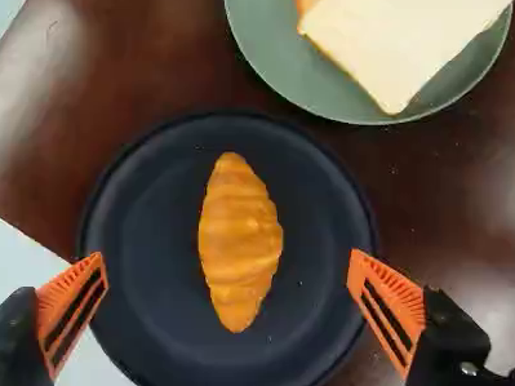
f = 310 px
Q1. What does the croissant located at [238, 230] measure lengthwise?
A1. Around 13.9 centimetres.

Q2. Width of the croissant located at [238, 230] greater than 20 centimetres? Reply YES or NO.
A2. NO.

